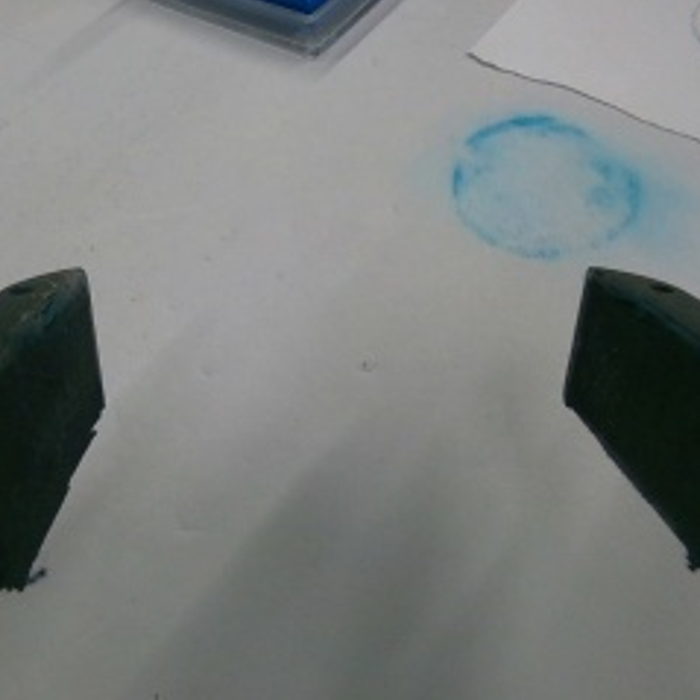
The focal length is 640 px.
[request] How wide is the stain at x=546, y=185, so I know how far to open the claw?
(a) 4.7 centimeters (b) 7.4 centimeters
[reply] (a) 4.7 centimeters
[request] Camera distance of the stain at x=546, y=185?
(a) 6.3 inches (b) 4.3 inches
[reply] (a) 6.3 inches
